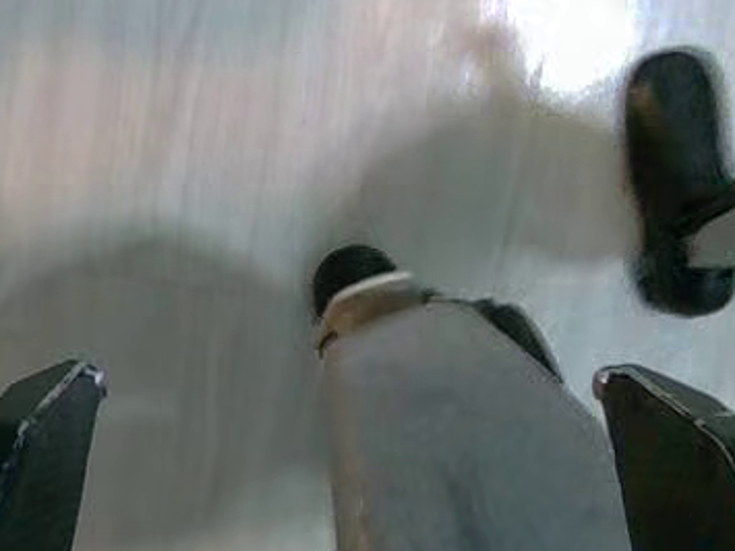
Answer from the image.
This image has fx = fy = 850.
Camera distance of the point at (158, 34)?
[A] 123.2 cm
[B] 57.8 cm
B
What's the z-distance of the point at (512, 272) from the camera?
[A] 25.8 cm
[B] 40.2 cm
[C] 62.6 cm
C
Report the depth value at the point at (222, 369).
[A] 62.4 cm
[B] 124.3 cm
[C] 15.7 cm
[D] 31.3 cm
A
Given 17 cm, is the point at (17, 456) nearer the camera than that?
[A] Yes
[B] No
A
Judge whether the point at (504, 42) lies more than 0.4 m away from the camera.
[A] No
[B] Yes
B
